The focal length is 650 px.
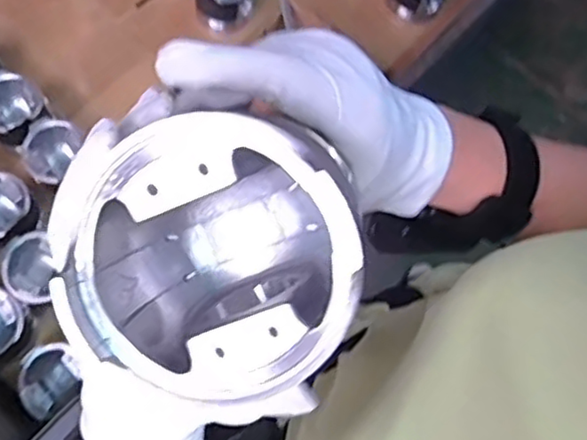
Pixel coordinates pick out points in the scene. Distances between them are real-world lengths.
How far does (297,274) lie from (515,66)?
1494 mm

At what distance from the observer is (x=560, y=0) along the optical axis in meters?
1.612

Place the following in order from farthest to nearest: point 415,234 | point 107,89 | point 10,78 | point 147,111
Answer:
1. point 107,89
2. point 10,78
3. point 415,234
4. point 147,111

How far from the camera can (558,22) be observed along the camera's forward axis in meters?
1.605

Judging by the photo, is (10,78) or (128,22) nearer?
(10,78)

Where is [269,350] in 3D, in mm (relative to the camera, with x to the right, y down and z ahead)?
(-8, 44, 222)

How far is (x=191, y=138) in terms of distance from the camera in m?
0.211

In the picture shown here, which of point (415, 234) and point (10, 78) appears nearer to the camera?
point (415, 234)

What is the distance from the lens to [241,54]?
260 mm

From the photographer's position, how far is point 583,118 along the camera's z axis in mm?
1608

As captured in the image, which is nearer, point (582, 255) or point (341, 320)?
point (341, 320)

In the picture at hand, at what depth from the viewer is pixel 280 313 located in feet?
0.724

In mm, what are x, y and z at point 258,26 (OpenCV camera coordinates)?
(-59, -326, 1082)

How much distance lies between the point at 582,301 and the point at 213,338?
0.440ft

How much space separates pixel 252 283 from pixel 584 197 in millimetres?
208

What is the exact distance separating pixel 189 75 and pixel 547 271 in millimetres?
165

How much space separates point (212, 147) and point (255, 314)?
58 millimetres

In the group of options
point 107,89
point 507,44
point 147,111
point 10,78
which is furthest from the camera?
point 507,44

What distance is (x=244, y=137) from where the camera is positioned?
21.0 centimetres

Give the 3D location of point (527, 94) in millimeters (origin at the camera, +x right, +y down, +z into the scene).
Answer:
(573, -309, 1620)

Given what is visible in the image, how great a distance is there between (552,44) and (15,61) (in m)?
1.225

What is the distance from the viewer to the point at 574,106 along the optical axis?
159.5 centimetres

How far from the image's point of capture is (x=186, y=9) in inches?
42.76
